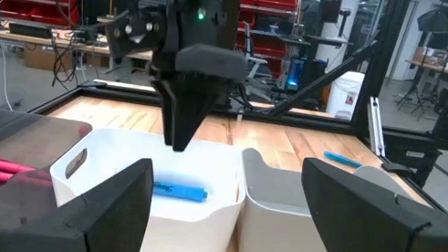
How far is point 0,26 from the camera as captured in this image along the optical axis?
78.39 inches

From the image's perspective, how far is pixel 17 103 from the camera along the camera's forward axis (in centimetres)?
243.7

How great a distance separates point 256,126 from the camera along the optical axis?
763mm

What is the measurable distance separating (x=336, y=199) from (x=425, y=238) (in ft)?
0.096

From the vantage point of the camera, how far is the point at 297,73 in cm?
396.0

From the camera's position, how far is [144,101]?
2.617 feet

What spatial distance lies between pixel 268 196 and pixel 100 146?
23.8 cm

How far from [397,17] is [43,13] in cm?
369.5

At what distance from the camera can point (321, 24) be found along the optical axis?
3.903 meters

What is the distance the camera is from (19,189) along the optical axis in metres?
0.281

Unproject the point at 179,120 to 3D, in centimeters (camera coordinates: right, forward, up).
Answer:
(-4.3, 28.0, 0.6)

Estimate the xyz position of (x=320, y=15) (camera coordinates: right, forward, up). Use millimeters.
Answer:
(1253, 3913, 1436)

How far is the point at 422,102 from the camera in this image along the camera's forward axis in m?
3.581

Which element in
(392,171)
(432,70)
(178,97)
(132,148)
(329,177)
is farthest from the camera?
(432,70)

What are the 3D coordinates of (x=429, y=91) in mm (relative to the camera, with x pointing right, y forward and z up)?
(2401, 3602, 403)

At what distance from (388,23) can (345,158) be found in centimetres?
35.3

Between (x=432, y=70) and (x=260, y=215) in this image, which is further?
(x=432, y=70)

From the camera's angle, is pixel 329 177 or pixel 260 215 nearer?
pixel 329 177

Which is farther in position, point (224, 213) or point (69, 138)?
point (69, 138)

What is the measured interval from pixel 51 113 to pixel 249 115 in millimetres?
483

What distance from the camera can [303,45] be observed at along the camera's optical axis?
366.1cm

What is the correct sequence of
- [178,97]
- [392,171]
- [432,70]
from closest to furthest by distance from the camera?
[178,97], [392,171], [432,70]

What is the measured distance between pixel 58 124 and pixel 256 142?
0.395 meters
